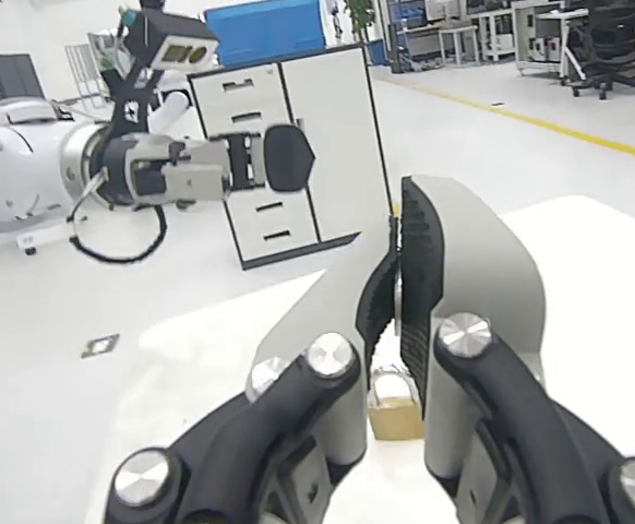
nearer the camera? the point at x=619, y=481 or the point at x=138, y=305 The point at x=619, y=481.
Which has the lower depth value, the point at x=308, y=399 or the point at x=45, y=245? The point at x=308, y=399.
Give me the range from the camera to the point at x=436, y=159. 352.2 cm.
